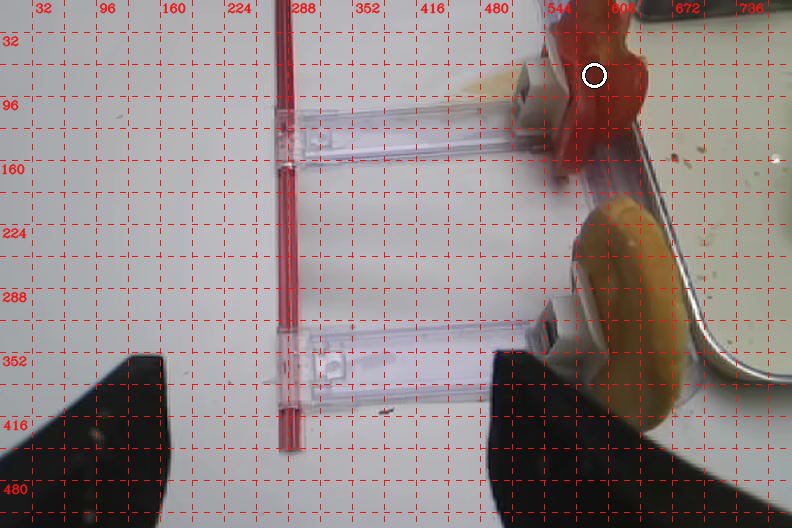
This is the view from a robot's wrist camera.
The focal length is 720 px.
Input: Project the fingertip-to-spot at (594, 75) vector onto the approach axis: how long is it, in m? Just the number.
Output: 0.267
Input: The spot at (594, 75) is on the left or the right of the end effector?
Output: right
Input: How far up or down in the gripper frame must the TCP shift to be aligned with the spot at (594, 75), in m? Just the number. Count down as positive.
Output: -0.013
